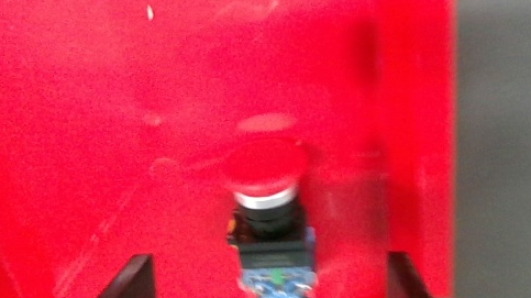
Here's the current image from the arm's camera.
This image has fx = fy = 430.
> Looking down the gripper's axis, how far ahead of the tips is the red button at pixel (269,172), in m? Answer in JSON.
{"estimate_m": 0.029}
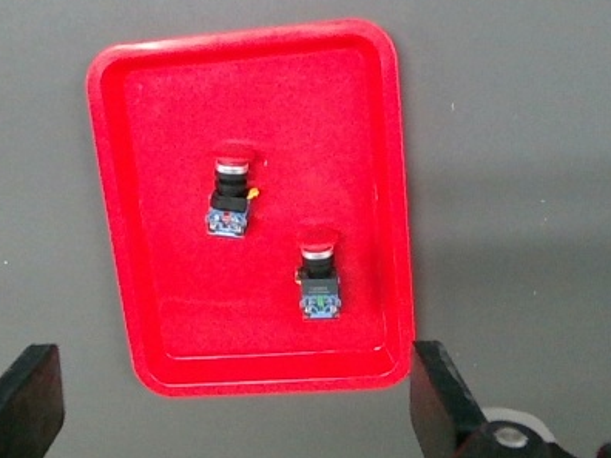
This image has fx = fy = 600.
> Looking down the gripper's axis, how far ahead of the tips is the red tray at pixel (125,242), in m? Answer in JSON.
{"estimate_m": 0.379}
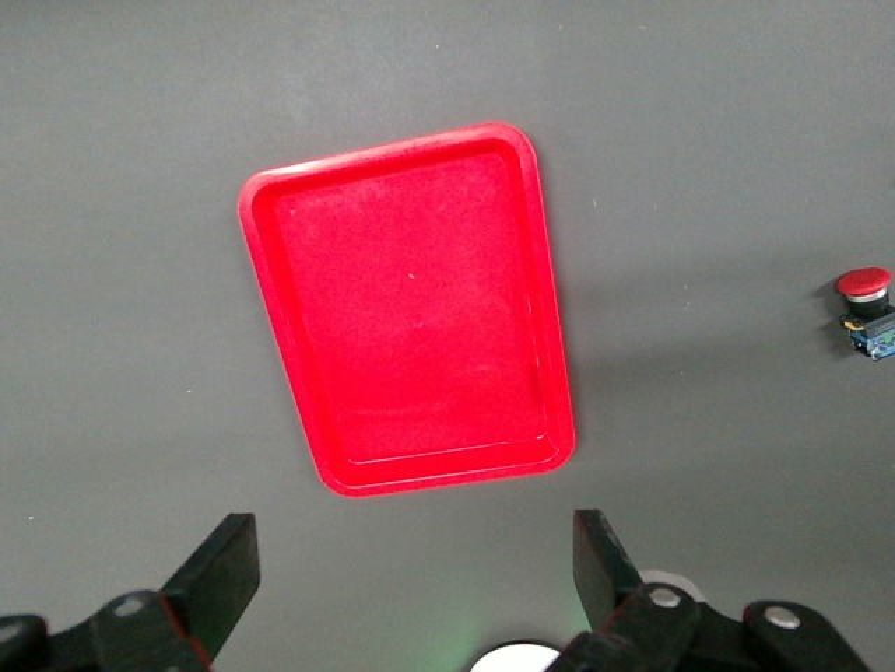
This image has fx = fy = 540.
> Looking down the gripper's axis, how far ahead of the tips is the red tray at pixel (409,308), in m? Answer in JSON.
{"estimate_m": 0.364}
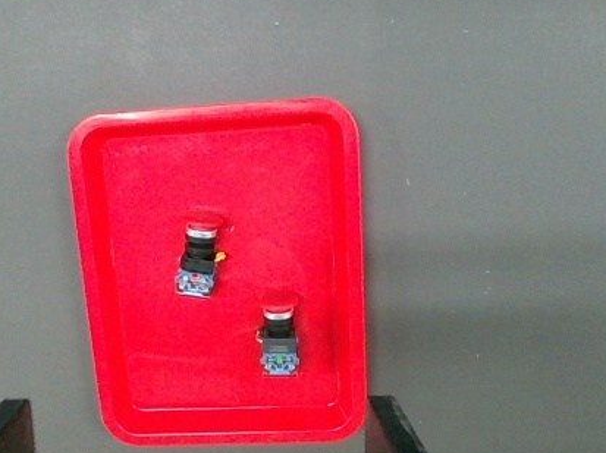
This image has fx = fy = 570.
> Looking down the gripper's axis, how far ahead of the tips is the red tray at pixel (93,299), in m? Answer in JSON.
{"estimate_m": 0.386}
